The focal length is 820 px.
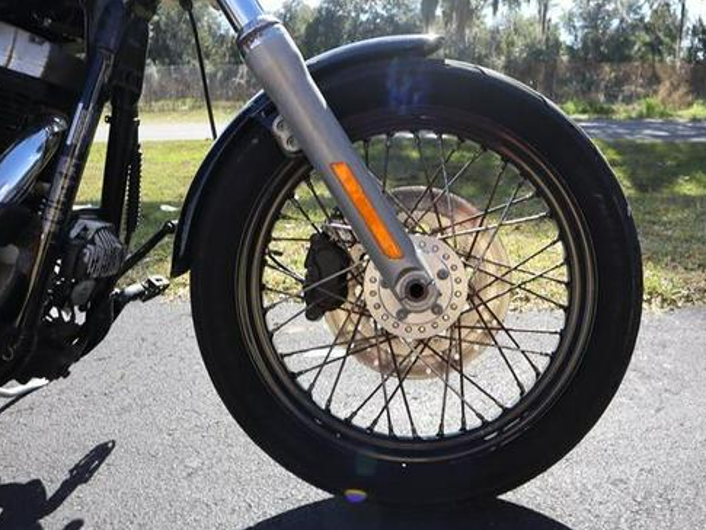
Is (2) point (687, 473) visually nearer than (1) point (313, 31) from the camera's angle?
Yes

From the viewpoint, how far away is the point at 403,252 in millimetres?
1754

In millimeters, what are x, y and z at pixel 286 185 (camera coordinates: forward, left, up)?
(1875, 153, 182)

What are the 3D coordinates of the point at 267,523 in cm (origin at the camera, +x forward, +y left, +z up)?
(193, 20, -61)

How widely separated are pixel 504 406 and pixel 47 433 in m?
1.34

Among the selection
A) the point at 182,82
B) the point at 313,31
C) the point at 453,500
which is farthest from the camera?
the point at 313,31

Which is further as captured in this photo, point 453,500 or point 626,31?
point 626,31

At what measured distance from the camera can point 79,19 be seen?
1.94 meters

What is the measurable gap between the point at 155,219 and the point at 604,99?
23630 millimetres

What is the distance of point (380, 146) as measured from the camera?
2802mm

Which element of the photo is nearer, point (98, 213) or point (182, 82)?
point (98, 213)

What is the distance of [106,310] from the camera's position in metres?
2.01

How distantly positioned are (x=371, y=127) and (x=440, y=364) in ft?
2.19

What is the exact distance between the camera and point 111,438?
7.74 feet

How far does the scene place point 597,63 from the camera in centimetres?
2811

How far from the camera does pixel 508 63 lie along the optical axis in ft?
98.4

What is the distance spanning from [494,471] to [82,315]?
3.57 ft

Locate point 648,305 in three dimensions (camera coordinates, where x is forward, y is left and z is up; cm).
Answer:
(342, -126, -17)

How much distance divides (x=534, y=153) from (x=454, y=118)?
0.64 ft

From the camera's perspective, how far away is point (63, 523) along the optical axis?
6.40 ft

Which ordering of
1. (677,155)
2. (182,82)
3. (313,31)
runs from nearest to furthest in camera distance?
(677,155) < (182,82) < (313,31)

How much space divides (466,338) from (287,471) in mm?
570

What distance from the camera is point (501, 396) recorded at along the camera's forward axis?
256 centimetres
